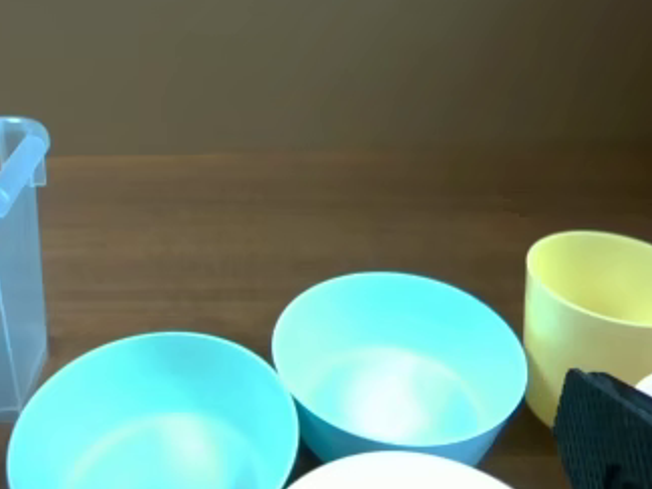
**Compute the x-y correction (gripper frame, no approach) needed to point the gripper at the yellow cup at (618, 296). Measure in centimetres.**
right by 18.4 centimetres and down by 13.3 centimetres

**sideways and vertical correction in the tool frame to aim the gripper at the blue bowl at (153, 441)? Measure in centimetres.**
left by 5.4 centimetres and down by 18.5 centimetres

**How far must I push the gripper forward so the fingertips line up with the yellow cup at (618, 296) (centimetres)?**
20.7 centimetres

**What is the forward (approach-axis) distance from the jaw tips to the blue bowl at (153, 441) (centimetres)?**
16.0 centimetres

